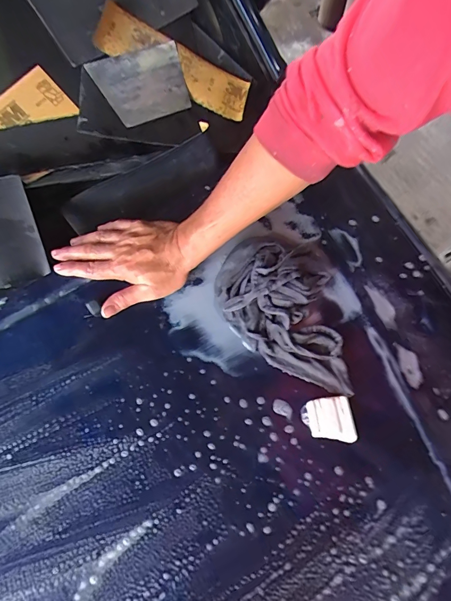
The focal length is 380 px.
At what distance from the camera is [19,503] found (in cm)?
40.4

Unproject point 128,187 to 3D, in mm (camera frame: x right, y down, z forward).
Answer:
(-142, -167, 554)

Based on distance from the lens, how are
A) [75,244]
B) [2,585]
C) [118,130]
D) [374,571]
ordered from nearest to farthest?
[2,585], [374,571], [75,244], [118,130]

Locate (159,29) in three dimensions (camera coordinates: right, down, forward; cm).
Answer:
(-10.2, -42.0, 58.2)

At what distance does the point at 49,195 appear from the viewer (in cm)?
52.6

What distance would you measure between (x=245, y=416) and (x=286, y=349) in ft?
0.321

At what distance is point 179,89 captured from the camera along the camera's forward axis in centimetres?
60.1

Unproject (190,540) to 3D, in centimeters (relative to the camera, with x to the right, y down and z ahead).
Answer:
(-3.8, 25.8, 40.4)

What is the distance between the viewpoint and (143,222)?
494mm

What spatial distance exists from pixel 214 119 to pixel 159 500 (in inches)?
22.36

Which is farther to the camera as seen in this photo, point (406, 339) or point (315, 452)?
point (406, 339)

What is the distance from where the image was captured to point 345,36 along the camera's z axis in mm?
301

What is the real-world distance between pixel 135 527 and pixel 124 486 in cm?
4.2

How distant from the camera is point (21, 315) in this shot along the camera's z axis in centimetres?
47.5

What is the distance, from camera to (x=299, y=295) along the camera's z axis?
0.477 meters

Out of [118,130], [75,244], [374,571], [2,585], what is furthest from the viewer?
[118,130]

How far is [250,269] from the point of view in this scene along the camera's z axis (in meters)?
0.480

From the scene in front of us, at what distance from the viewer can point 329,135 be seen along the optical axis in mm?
341

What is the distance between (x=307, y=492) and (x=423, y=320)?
0.298 meters

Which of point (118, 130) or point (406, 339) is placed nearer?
point (406, 339)

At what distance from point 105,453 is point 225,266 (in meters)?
0.269

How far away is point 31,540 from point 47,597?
55mm
